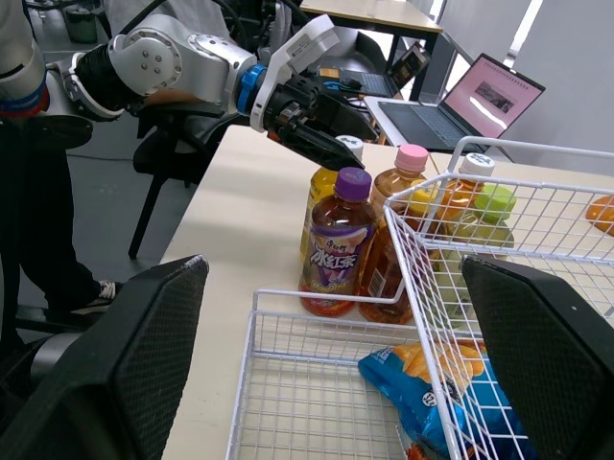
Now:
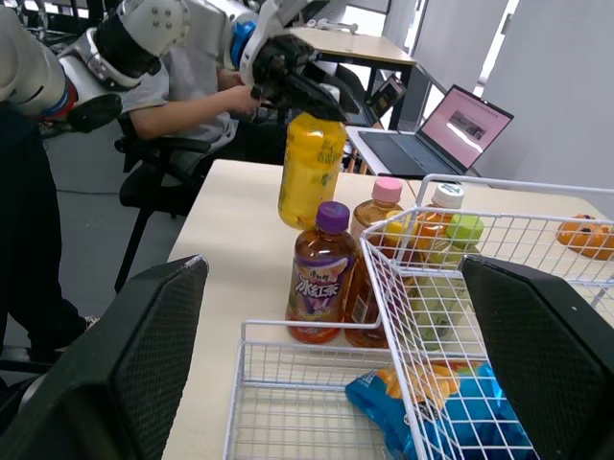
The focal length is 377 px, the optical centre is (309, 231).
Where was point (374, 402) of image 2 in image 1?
[389, 378]
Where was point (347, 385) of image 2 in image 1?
[360, 360]
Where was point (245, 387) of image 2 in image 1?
[255, 358]
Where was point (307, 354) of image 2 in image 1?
[320, 326]
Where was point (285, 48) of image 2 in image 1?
moved
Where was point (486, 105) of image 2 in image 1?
[516, 76]
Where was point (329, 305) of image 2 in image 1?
[345, 277]
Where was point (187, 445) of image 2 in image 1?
[195, 412]
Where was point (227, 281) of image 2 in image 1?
[238, 250]
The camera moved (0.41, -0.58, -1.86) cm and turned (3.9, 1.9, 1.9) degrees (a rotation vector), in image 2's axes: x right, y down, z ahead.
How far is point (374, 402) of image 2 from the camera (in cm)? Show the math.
Match in image 1: (389, 378)
Lens distortion: small
Corrected for the turn = (389, 378) rotated by (-3.9, -1.9, -1.9) degrees = (384, 405)
Parallax in x = 384 - 374 = 10 px
Pixels from centre = 384 - 309 = 75 px
Depth = (focal length * move right - pixels from centre * move ahead) / parallax = (377 * 0.41 - 75 * (-1.86)) / 10 = (154.57 - (-139.5)) / 10 = 294.07 / 10 = 29.4 cm
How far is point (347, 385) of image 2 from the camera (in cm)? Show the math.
Match in image 1: (360, 360)
Lens distortion: small
Corrected for the turn = (360, 360) rotated by (-3.9, -1.9, -1.9) degrees = (353, 387)
Parallax in x = 353 - 347 = 6 px, too small to triangulate
Depth: about 34.1 cm
